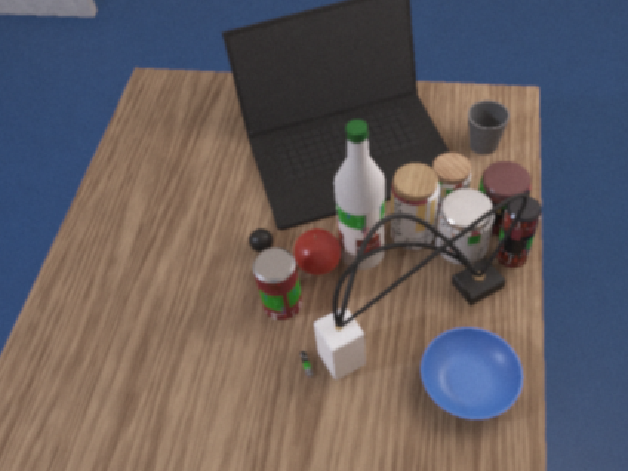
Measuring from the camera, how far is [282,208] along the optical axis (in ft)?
4.197

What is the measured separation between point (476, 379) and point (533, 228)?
249mm

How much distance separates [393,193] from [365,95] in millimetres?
344

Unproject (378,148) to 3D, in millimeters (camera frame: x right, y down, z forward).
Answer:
(123, -166, 1346)

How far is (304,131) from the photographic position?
4.562 feet

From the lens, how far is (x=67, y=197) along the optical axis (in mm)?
2586

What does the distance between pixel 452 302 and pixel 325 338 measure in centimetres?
25.2

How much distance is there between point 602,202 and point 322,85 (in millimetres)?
1399

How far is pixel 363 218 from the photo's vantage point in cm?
108.6

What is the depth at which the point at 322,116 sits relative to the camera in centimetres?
140.3

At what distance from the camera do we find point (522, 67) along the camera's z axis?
9.179ft

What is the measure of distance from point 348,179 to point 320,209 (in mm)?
236

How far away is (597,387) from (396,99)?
110.6 cm

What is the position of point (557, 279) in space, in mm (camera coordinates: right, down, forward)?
(763, 136, 2213)

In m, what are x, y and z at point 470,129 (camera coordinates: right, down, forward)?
(0.287, -0.195, 1.298)

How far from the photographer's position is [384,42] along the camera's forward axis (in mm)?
1348

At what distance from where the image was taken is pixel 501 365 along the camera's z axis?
1065 millimetres

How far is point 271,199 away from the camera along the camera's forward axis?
1.294 meters
